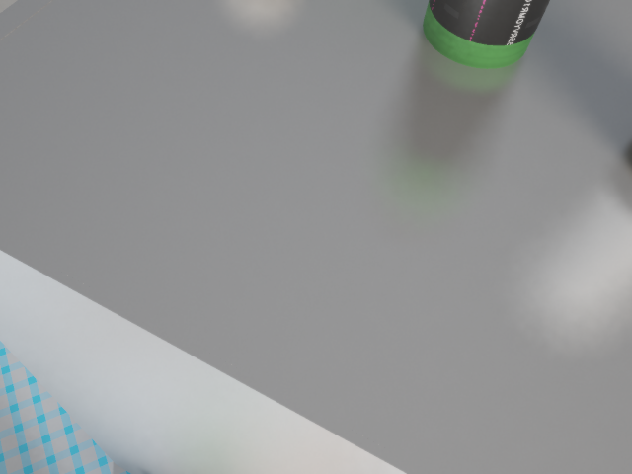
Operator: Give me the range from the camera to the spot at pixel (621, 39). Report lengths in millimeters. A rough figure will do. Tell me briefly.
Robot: Approximately 335 mm.
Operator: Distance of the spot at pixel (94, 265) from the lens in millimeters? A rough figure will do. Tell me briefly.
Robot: 231 mm, roughly.
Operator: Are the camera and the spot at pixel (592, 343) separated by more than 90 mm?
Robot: Yep.
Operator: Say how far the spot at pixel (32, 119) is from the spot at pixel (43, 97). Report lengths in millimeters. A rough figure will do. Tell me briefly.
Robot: They're about 15 mm apart.
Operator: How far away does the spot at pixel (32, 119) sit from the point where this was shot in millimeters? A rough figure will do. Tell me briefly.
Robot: The spot at pixel (32, 119) sits about 268 mm away.
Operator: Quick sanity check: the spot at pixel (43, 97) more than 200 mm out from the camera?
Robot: Yep.
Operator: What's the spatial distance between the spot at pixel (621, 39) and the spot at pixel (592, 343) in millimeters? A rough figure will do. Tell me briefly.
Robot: I get 197 mm.
